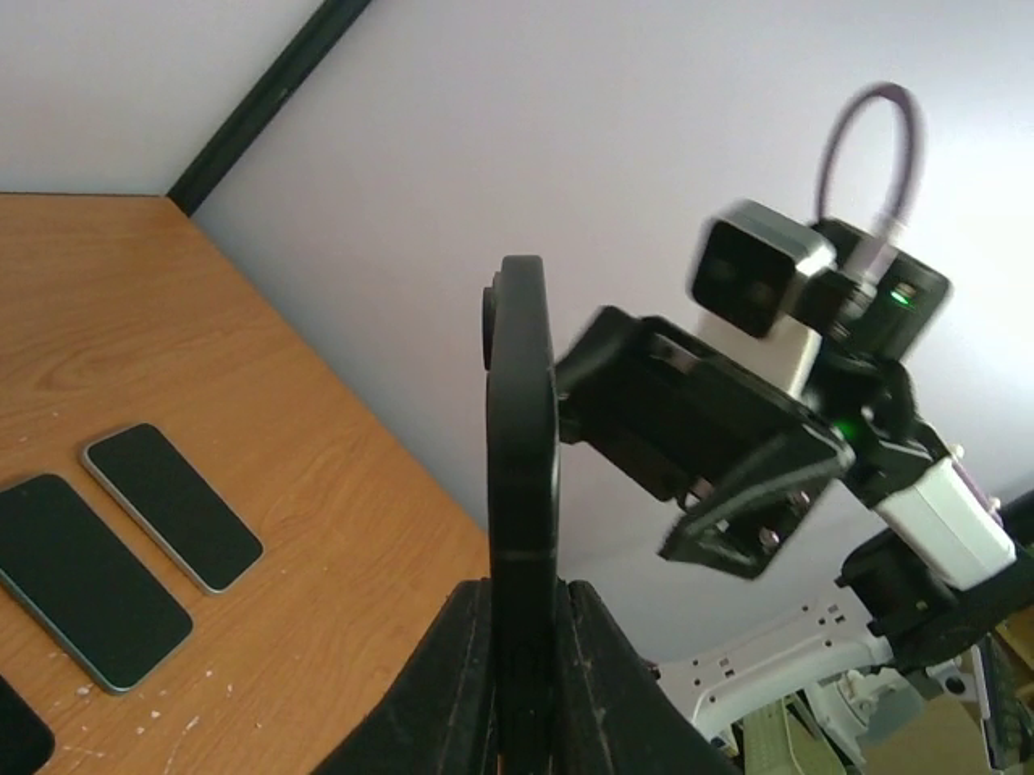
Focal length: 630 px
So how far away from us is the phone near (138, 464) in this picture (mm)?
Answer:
I'd say 480 millimeters.
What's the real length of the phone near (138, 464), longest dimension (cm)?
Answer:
About 14.5 centimeters, I think.
